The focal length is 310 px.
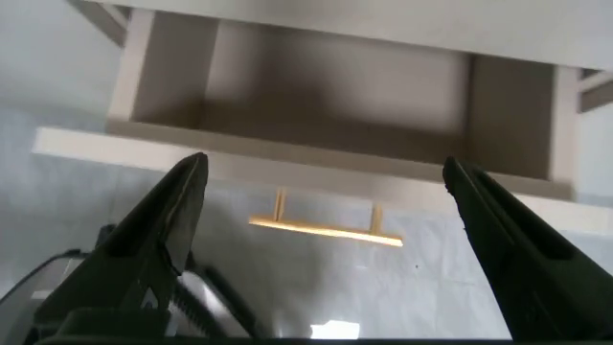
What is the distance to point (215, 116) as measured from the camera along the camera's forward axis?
15.09 inches

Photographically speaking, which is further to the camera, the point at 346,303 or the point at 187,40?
the point at 346,303

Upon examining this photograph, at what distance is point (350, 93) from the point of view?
1.297ft

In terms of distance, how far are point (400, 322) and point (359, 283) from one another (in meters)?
0.125

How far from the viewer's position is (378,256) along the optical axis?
71.1 centimetres

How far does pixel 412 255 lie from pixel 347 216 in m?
0.172

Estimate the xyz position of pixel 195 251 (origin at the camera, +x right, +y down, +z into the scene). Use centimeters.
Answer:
(-24.2, 17.4, 69.1)

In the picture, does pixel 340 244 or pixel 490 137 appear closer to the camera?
pixel 490 137

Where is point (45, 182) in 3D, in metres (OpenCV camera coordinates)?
(-0.597, 0.023, 0.717)

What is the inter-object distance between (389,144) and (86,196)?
686 millimetres

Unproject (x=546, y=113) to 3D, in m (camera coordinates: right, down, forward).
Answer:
(0.187, -0.046, 0.244)

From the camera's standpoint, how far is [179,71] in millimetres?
298

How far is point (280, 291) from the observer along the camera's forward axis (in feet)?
2.296

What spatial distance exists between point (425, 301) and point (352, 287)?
0.168 metres

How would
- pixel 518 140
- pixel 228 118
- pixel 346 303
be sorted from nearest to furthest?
1. pixel 518 140
2. pixel 228 118
3. pixel 346 303

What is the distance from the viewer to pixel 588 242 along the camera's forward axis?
751 millimetres

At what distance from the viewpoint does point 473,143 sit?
362mm

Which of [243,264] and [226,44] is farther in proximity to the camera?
[243,264]

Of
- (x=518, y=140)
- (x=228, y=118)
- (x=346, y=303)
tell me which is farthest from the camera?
(x=346, y=303)

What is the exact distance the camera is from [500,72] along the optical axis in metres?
0.317

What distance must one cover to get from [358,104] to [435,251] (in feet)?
1.566

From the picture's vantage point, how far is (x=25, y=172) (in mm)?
722

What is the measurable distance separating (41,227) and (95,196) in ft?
0.442
